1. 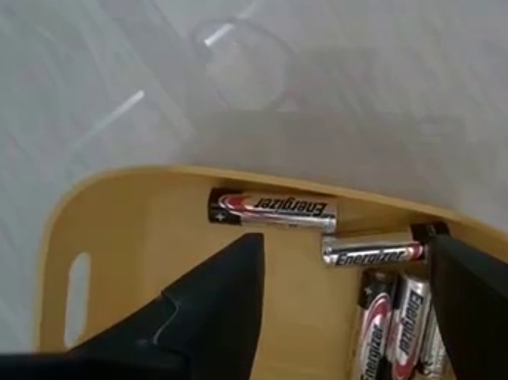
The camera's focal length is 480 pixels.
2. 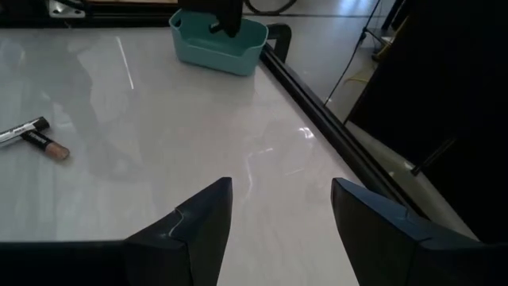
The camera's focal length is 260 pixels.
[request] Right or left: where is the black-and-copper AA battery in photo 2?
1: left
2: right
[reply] 1
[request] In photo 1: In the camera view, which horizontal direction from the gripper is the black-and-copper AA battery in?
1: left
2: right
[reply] 2
